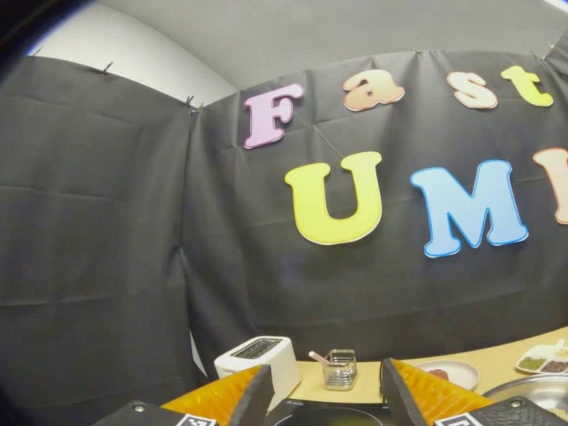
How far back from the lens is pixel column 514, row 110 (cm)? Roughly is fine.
approx. 62 centimetres

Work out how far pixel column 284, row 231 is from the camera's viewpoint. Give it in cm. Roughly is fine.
approx. 91 centimetres

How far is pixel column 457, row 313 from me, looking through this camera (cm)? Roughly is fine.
approx. 61 centimetres

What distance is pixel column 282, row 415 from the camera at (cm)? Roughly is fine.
approx. 38 centimetres

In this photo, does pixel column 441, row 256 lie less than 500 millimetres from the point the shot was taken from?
nope

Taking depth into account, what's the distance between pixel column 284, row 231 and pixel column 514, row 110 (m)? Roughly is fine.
approx. 1.08 metres

